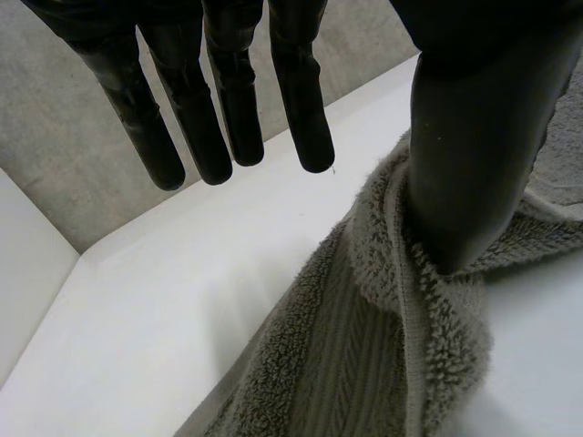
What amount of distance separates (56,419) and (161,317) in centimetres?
9.0

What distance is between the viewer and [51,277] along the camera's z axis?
19.71 inches

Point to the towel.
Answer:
[365, 363]

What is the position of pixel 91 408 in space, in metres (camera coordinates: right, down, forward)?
(-0.129, 0.120, 0.228)

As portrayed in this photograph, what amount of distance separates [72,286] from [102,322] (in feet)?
0.62

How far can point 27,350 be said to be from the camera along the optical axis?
364 mm

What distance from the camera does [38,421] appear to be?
0.24m

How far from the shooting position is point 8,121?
0.55 metres

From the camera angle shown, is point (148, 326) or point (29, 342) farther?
point (29, 342)

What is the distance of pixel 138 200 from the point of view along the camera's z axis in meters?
0.64

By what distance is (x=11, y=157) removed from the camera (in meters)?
0.56

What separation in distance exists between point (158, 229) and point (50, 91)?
29.1 centimetres

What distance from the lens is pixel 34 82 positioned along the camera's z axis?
1.779 feet

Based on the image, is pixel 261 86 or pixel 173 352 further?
pixel 261 86

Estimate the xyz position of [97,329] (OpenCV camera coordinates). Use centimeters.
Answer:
(-17.6, 9.8, 32.2)

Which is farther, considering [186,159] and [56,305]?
[186,159]

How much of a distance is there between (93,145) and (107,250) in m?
0.18

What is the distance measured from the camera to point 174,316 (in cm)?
27.5
